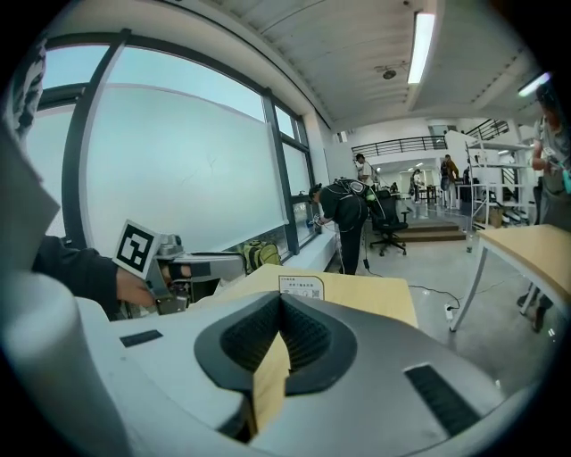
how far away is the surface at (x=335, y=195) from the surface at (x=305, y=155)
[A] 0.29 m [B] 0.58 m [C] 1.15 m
C
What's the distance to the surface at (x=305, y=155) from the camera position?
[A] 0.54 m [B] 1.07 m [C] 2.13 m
C
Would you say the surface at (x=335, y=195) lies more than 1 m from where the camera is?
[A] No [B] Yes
B
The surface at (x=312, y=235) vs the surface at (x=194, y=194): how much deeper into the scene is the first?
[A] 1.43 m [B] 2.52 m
A
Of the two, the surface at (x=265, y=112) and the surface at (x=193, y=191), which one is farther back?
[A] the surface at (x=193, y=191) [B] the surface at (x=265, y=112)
B
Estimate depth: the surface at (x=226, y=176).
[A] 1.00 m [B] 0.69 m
A
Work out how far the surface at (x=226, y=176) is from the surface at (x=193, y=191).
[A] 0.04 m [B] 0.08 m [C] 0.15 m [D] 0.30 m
D
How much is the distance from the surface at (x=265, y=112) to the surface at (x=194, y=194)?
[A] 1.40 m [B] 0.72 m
A
